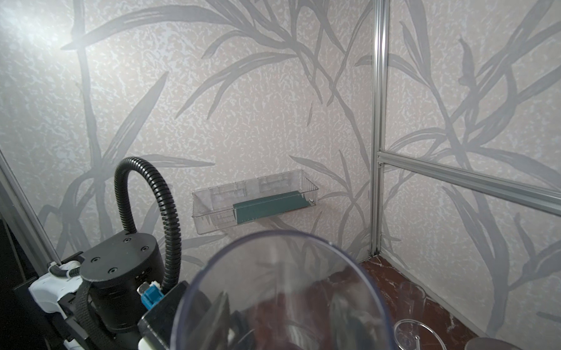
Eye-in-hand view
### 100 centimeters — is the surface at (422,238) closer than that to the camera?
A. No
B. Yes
B. Yes

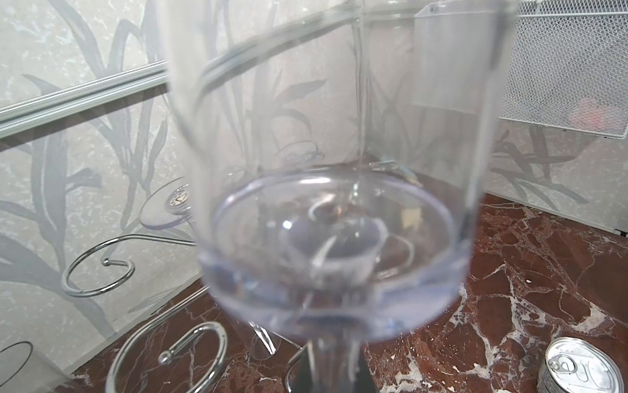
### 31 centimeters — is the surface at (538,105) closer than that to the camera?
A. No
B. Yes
A. No

